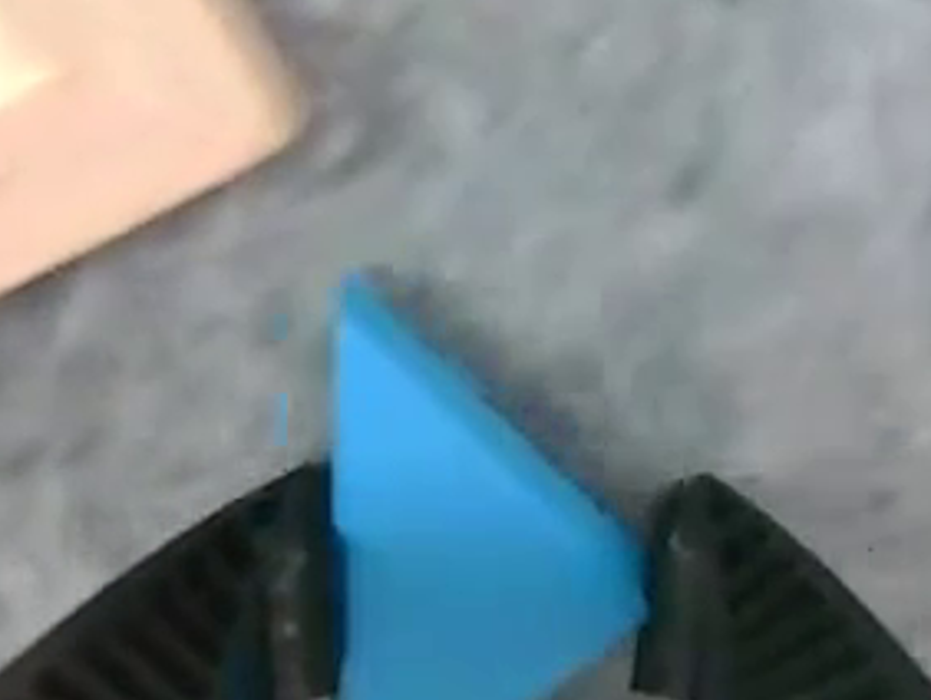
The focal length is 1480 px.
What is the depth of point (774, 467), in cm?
11.9
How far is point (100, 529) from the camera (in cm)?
12.0
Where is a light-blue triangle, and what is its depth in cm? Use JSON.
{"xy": [440, 546], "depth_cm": 11.0}
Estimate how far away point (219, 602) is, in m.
0.106
